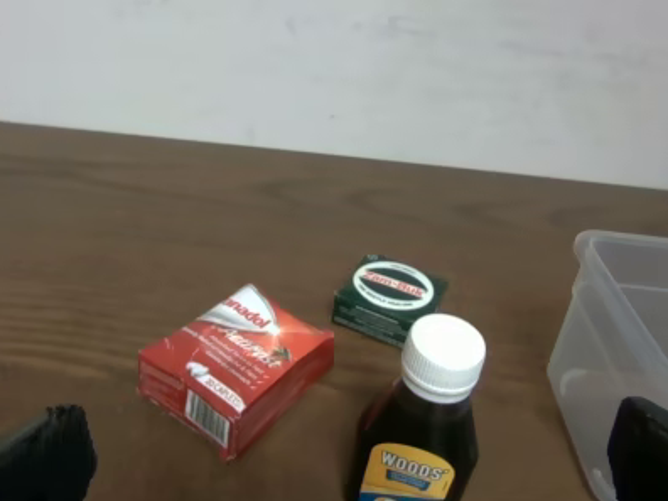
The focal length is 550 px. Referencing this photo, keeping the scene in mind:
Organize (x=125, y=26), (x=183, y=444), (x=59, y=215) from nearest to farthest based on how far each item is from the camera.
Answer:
(x=183, y=444), (x=59, y=215), (x=125, y=26)

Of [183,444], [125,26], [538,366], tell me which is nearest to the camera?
[183,444]

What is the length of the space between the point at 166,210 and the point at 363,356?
0.771 feet

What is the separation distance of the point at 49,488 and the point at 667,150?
69.0 cm

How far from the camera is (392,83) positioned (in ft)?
1.874

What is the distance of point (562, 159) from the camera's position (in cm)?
61.8

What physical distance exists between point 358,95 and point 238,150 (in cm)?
14.5

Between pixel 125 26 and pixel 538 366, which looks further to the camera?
pixel 125 26

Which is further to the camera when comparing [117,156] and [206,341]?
[117,156]

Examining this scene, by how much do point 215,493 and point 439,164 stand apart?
0.452 meters

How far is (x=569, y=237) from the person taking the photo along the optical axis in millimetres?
525

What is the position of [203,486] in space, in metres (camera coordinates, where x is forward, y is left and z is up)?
(0.268, 0.063, -0.114)

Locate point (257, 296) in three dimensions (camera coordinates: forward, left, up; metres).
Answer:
(0.338, 0.047, -0.028)

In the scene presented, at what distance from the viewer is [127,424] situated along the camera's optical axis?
0.961 ft

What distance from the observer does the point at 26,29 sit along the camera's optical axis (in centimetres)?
54.6

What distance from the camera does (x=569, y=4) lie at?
52.6 cm

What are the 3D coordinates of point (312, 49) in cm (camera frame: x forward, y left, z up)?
(55.2, 2.1, 20.5)

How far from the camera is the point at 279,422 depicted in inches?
12.04

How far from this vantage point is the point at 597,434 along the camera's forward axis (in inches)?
11.17

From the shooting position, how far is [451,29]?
0.540 meters

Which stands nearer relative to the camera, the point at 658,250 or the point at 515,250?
the point at 658,250

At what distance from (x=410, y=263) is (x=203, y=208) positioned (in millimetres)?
191

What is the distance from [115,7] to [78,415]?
543 millimetres
